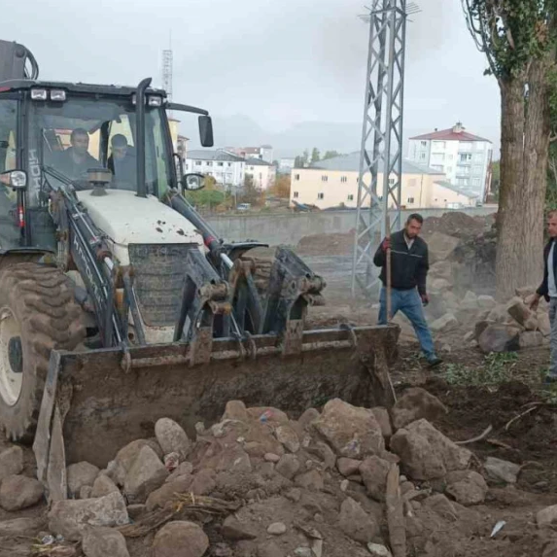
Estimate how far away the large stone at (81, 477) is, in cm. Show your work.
Endpoints: (77, 462), (77, 497)
Actual span ≈ 20.6 cm
Apparent span = 497 - 462 = 35 px
Focal length ≈ 920 px
Distance = focal length · actual span / apparent span = 920 · 20.6 / 35 = 541.5 cm
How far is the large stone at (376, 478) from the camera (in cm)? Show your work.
Endpoints: (375, 455), (376, 500)
Actual span ≈ 24.4 cm
Apparent span = √((376 - 375)² + (500 - 455)²) = 45 px
Distance = focal length · actual span / apparent span = 920 · 24.4 / 45 = 498.8 cm
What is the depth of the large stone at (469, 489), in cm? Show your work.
Endpoints: (445, 487), (488, 487)
Actual span ≈ 25.0 cm
Apparent span = 488 - 445 = 43 px
Distance = focal length · actual span / apparent span = 920 · 25.0 / 43 = 534.9 cm
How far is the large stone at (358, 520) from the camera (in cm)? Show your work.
Endpoints: (340, 504), (374, 540)
Actual span ≈ 25.1 cm
Apparent span = √((374 - 340)² + (540 - 504)²) = 50 px
Distance = focal length · actual span / apparent span = 920 · 25.1 / 50 = 461.8 cm
